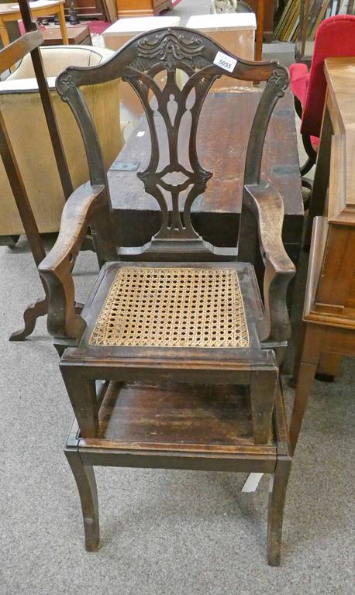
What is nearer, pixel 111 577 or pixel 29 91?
pixel 111 577

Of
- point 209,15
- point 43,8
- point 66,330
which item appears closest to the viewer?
point 66,330

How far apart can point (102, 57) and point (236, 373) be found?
204 cm

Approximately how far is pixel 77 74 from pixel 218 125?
3.15 feet

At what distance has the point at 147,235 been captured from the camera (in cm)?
140

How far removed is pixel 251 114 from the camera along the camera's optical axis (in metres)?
1.86

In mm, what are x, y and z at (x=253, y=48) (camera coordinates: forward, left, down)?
(3049, -525, -1714)

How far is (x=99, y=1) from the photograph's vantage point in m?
6.02

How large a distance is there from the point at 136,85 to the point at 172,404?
704 mm

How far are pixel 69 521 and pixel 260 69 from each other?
1163 millimetres

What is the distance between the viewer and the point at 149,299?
102 cm

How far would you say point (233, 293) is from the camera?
1021 mm

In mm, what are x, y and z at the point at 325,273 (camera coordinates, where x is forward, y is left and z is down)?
(787, -263, -43)

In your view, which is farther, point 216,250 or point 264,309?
point 216,250

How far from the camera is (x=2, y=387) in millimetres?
1516

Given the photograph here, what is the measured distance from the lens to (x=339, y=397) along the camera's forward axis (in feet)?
4.62

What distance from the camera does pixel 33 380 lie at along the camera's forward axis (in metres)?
1.54

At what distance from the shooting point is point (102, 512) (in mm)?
1166

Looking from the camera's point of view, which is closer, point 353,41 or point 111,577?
point 111,577

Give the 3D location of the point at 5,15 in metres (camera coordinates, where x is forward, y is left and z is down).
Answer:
(3.59, 1.39, -2.28)

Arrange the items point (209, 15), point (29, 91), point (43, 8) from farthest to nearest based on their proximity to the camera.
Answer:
point (43, 8) → point (209, 15) → point (29, 91)

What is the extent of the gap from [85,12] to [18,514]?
6.90m

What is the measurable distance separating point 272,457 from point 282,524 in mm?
294
